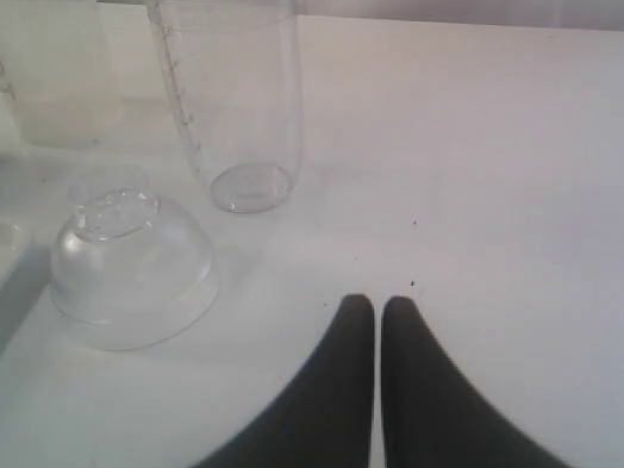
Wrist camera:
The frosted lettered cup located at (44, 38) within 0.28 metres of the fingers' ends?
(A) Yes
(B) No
B
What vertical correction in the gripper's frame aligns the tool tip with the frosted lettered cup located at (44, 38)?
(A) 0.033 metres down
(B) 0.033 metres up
B
